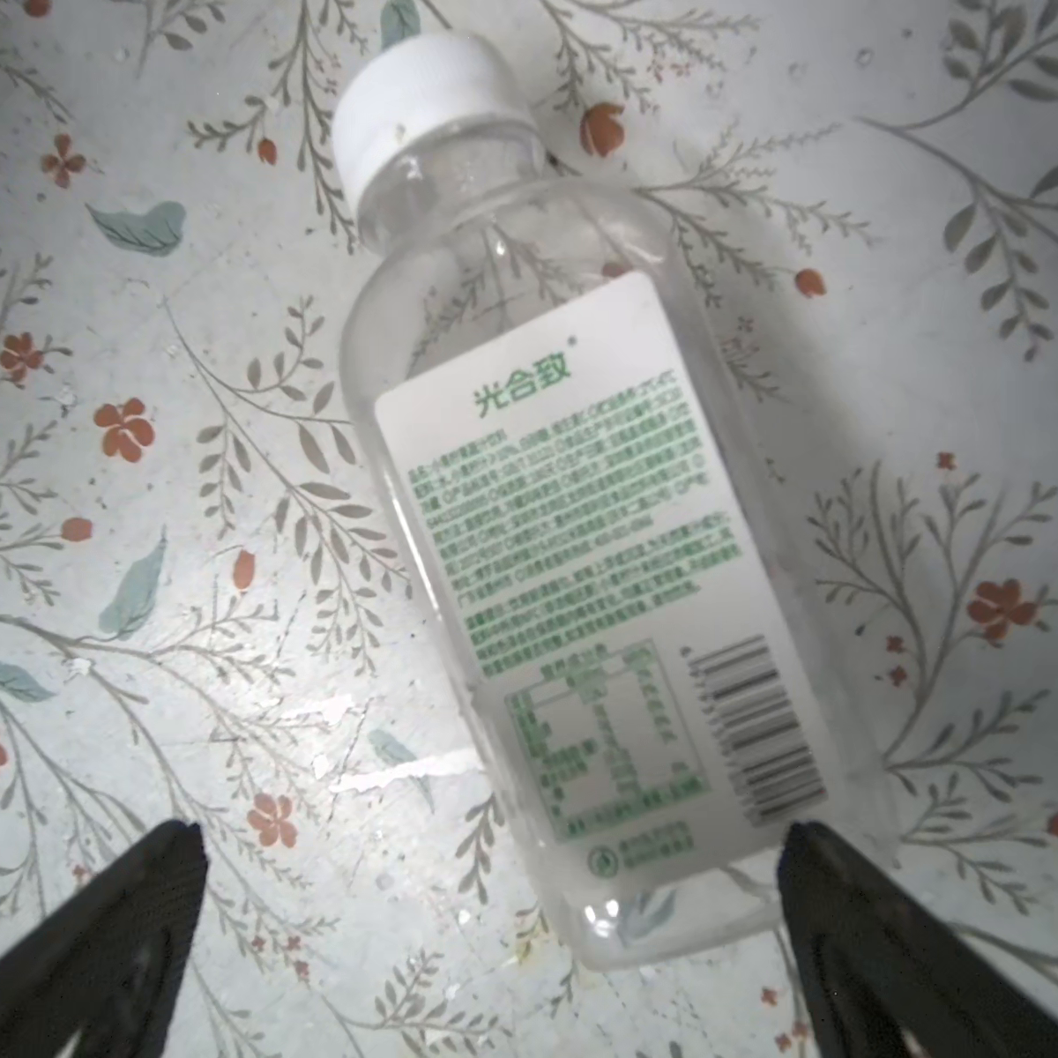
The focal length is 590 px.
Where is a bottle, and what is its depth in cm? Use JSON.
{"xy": [545, 409], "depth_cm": 10.2}
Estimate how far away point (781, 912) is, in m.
0.105
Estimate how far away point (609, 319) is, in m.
0.099
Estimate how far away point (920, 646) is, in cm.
13.4
